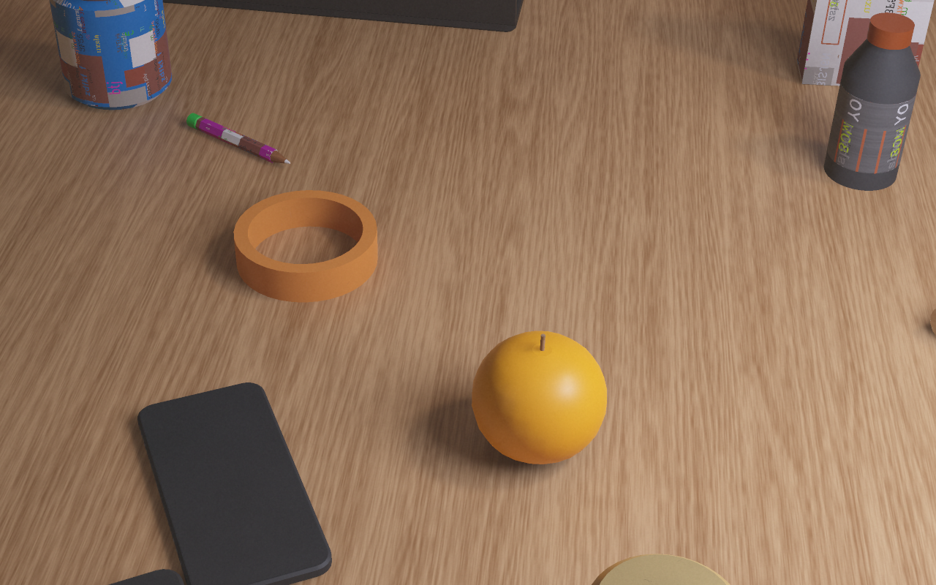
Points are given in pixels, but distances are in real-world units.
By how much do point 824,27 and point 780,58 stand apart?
71mm

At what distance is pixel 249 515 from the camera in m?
0.767

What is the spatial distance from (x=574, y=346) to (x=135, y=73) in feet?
1.562

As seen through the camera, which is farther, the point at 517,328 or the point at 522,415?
the point at 517,328

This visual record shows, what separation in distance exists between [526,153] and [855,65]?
9.61 inches

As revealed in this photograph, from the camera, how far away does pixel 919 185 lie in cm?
104.7

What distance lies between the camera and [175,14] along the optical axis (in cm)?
124.0

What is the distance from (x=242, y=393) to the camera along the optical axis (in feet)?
2.770

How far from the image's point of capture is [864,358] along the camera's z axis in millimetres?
891

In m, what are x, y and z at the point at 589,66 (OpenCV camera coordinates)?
(0.100, -0.186, 1.180)

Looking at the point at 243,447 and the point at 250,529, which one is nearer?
the point at 250,529

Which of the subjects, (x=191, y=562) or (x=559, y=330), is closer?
(x=191, y=562)

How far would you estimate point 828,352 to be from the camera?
35.23 inches

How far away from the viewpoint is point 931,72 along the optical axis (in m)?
1.181

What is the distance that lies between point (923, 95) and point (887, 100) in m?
0.176

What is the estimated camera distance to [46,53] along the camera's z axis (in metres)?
1.183

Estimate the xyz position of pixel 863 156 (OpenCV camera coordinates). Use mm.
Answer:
(283, -97, 1023)

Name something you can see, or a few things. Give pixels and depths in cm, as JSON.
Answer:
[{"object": "pencil", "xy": [235, 139], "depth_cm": 106.6}]
